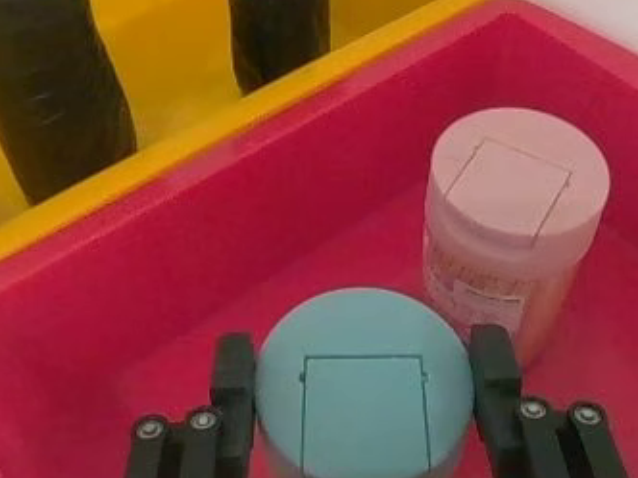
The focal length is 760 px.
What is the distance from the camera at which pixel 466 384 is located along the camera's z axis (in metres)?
0.153

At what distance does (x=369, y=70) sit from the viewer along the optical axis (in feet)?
0.847

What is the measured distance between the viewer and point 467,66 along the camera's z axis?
0.919ft

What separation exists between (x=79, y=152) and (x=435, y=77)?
0.431 ft

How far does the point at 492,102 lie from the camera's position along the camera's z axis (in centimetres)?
30.3

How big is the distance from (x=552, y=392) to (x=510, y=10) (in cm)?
13.9

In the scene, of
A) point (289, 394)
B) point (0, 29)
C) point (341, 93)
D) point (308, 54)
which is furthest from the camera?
point (308, 54)

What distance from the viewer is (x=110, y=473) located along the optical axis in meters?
0.241

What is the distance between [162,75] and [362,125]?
0.144 meters

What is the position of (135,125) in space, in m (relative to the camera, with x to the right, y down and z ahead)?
(-0.084, -0.052, 0.346)

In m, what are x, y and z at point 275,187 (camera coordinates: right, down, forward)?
(-0.014, -0.017, 0.251)

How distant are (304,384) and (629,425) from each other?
0.140 m

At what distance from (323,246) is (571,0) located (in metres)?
0.131

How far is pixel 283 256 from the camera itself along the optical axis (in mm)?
280

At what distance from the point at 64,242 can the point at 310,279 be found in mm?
98

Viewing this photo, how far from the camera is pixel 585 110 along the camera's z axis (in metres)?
0.270

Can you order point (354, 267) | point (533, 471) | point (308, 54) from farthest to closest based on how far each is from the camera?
point (308, 54) > point (354, 267) > point (533, 471)

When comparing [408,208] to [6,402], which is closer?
[6,402]

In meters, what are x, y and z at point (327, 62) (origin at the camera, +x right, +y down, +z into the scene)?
(0.003, -0.061, 0.258)

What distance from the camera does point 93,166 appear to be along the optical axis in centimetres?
27.9

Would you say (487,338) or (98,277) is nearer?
(487,338)

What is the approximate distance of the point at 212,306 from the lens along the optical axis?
270 mm

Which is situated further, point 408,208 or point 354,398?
point 408,208
